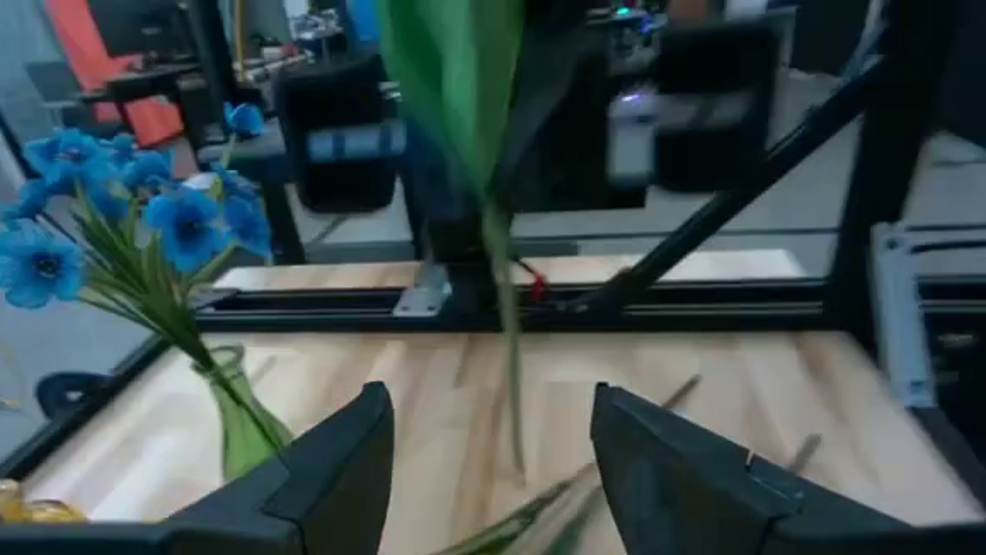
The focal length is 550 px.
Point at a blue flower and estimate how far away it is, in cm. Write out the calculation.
Location: (34, 263)
Opposite edges: (14, 305), (50, 234)
Apparent span = sqrt((50 - 14)^2 + (305 - 234)^2) = 80 px
True span: about 3.2 cm
Depth = focal length * true span / apparent span = 550 * 3.2 / 80 = 22.0 cm
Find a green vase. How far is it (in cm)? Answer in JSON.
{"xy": [257, 434], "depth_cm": 40.4}
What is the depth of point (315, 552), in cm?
6.1
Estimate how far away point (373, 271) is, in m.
0.759
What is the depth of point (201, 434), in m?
0.511
